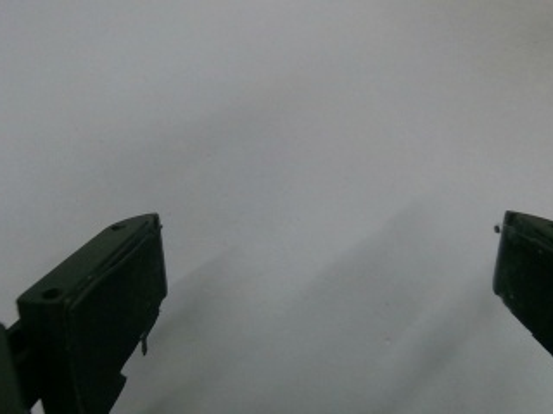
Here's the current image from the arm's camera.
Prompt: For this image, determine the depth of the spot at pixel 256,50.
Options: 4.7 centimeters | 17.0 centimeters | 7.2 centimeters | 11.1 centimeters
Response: 17.0 centimeters

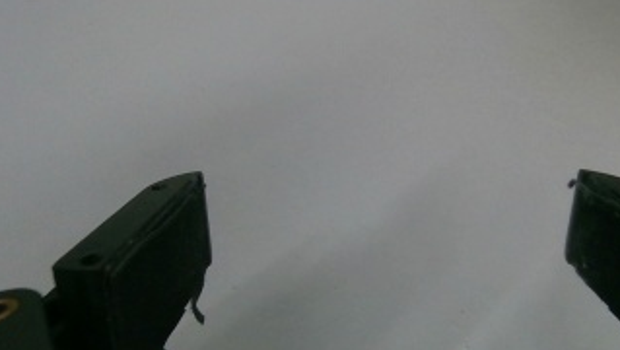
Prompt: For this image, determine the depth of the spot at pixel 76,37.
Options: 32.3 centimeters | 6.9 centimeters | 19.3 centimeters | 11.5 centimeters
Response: 19.3 centimeters

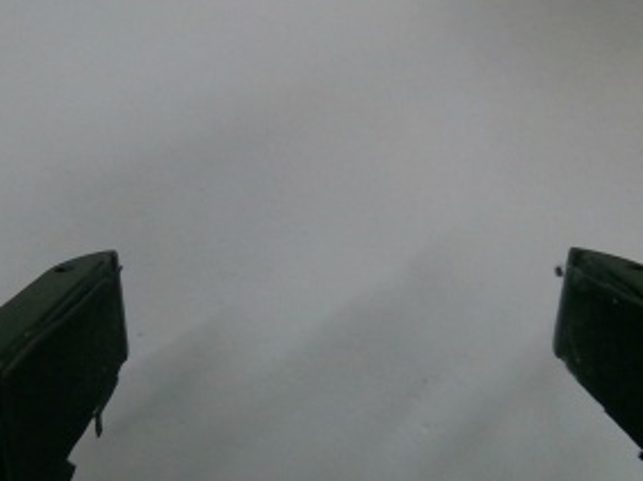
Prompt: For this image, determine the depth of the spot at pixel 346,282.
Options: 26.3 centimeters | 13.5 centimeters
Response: 13.5 centimeters

